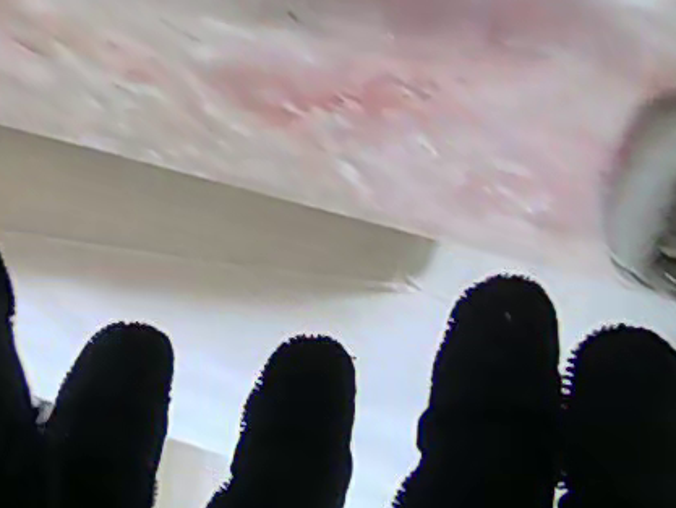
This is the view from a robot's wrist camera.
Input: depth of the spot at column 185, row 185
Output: about 43.8 centimeters
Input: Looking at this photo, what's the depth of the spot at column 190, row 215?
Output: about 43.6 centimeters
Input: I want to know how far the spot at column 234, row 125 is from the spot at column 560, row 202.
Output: about 12.5 centimeters
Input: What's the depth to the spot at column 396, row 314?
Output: about 43.9 centimeters
